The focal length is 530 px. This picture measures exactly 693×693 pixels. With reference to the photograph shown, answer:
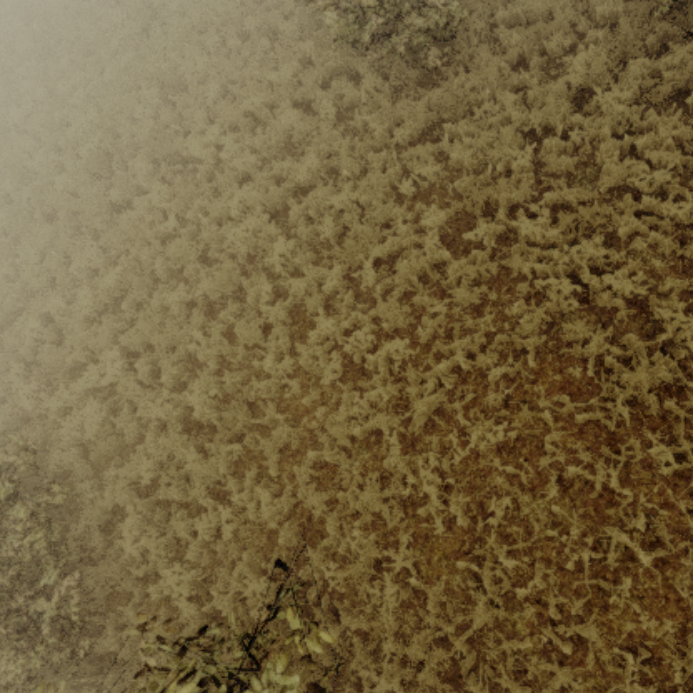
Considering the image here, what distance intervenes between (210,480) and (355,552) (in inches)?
111

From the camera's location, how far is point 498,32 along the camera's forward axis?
30.8 feet

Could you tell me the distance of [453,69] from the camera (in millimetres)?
9468

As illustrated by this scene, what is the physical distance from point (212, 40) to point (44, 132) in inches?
208

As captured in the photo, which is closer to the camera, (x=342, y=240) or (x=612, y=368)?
(x=612, y=368)

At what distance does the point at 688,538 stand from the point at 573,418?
1743mm

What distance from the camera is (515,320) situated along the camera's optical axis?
7990 millimetres

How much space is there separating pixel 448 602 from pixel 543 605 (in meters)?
1.14

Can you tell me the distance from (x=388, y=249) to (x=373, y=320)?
121 cm

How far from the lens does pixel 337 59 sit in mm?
10880

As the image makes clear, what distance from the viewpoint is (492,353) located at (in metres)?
7.90

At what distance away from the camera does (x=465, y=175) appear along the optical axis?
8847 mm

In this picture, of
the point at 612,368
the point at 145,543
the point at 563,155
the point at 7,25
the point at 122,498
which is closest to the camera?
the point at 612,368

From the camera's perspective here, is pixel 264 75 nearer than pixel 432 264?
No

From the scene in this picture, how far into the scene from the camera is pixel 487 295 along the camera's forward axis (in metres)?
8.25

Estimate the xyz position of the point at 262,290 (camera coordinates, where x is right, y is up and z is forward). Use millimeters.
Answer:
(-1530, 1043, 9496)

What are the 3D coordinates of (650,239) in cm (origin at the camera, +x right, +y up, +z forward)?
(424, 154, 750)

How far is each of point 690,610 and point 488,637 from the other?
7.33 ft

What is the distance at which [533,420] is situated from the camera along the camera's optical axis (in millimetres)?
7537

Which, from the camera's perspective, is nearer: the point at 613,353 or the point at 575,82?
the point at 613,353

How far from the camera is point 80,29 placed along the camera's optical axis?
1453 centimetres

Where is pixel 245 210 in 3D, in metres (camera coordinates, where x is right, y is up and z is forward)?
(-2.00, 2.71, 10.23)

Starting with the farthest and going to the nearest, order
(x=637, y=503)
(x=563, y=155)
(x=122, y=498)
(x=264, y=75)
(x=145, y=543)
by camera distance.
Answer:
(x=264, y=75) → (x=122, y=498) → (x=145, y=543) → (x=563, y=155) → (x=637, y=503)
